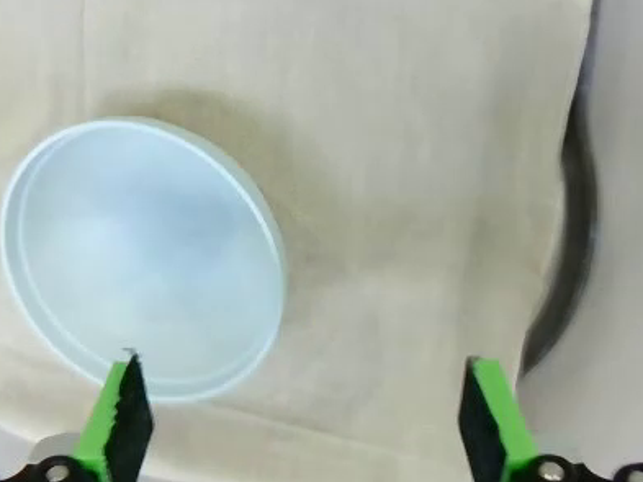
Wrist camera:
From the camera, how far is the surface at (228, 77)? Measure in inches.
8.9 inches
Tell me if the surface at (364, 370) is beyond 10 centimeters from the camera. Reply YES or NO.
YES
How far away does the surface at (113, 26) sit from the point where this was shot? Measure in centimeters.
22.3 centimeters
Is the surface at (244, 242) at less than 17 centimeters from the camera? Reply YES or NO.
NO
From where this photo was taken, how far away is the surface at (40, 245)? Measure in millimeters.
223 millimeters
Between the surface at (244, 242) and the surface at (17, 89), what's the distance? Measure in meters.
0.127 meters
